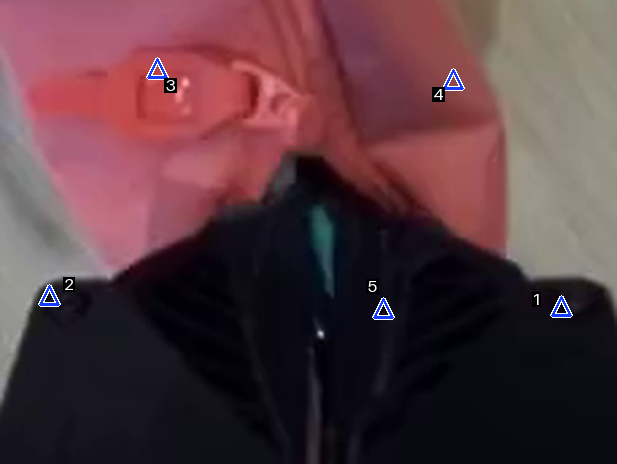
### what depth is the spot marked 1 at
16cm.

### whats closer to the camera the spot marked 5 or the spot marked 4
The spot marked 5.

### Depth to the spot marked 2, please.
17cm.

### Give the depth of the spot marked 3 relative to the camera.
19cm.

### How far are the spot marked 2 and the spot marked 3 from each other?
5cm.

